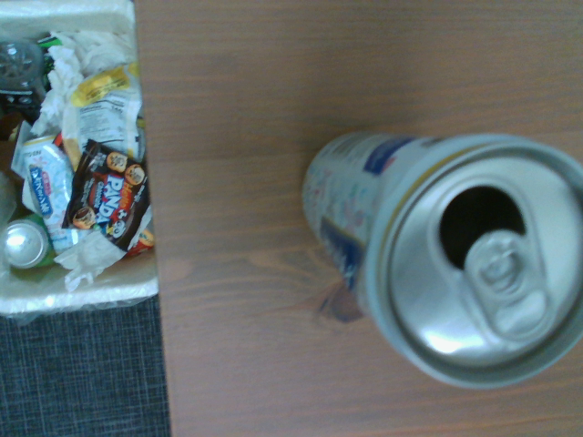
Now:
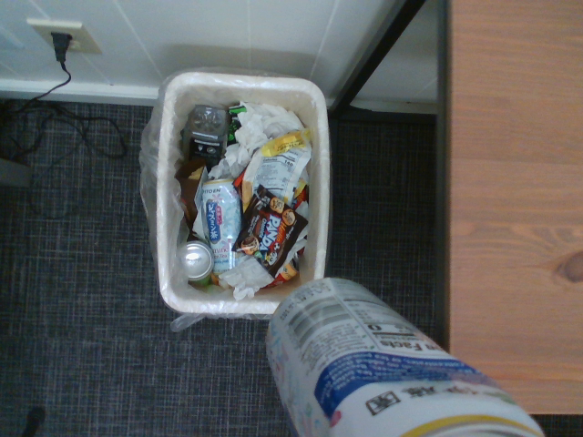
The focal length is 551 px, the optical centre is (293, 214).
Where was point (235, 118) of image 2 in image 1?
[47, 55]
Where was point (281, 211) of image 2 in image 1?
[122, 169]
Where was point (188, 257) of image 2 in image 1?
[9, 242]
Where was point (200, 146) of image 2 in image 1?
[10, 96]
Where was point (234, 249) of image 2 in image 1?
[65, 226]
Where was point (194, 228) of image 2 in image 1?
[23, 201]
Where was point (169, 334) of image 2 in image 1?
hidden
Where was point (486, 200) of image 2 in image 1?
[206, 222]
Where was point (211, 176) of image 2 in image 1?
[34, 132]
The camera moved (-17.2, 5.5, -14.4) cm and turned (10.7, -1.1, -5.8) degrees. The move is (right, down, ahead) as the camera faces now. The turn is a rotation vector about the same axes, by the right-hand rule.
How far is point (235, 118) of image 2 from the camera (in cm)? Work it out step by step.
Match in image 1: (47, 55)
Lens distortion: small
Without the rotation = (47, 55) rotated by (-10.7, 1.1, 5.8) degrees = (80, 141)
Disparity in x = 80 - 235 = -155 px
Pixels from centre = 80 - 293 = -213 px
Depth = (focal length × move right - pixels from centre × move ahead) / disparity = (551 × (-17.2) - (-213) × (-14.4)) / (-155) = (-9477.2 - 3067.2) / (-155) = -12544.4 / (-155) = 80.9 cm
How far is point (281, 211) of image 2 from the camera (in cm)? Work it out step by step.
Match in image 1: (122, 169)
Lens distortion: small
Without the rotation = (122, 169) rotated by (-10.7, 1.1, 5.8) degrees = (134, 256)
Disparity in x = 134 - 281 = -147 px
Pixels from centre = 134 - 293 = -159 px
Depth = (focal length × move right - pixels from centre × move ahead) / disparity = (551 × (-17.2) - (-159) × (-14.4)) / (-147) = (-9477.2 - 2289.6) / (-147) = -11766.8 / (-147) = 80.0 cm
